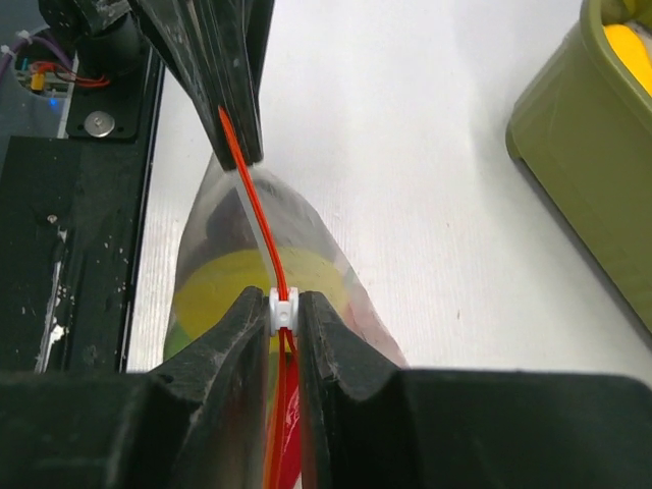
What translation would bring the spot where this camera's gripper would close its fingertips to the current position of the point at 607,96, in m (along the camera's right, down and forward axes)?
(0.225, -0.129, 0.195)

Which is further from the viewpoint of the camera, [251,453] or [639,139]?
[639,139]

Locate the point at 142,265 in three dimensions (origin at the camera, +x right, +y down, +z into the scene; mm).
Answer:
(-172, 19, 399)

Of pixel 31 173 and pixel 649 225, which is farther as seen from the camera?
pixel 31 173

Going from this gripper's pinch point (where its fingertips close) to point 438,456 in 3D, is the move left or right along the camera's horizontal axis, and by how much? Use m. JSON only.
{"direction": "right", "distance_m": 0.022}

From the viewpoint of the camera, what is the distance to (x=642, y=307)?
42.4cm

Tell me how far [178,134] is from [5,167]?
0.171 metres

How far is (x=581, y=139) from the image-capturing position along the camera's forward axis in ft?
1.270

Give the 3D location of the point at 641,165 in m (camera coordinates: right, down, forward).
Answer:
(0.238, -0.060, 0.349)

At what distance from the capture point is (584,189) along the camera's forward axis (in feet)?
1.357

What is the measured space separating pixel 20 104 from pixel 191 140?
180 millimetres

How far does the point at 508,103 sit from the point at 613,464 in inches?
21.67

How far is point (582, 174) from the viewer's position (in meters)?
0.407

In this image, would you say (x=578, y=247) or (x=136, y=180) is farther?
(x=578, y=247)

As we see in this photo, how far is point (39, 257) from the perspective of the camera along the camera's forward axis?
38.3 centimetres

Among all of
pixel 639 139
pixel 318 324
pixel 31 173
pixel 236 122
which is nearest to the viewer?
pixel 318 324

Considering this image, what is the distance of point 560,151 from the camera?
0.416 m

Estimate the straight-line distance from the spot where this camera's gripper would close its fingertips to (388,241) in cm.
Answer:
30.4

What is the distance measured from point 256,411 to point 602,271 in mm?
469

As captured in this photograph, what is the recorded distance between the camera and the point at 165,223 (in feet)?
1.359

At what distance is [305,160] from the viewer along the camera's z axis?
0.457m

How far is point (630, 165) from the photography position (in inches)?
14.08

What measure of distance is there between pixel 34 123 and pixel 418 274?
41.7 centimetres

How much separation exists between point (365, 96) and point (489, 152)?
0.149 m

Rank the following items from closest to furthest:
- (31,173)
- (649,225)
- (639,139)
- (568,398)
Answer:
(568,398) < (639,139) < (649,225) < (31,173)

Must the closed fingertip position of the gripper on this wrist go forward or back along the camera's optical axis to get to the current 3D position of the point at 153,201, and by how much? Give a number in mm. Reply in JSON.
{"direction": "forward", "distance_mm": 271}

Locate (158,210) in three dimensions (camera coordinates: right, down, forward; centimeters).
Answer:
(-16.4, -3.3, 41.7)
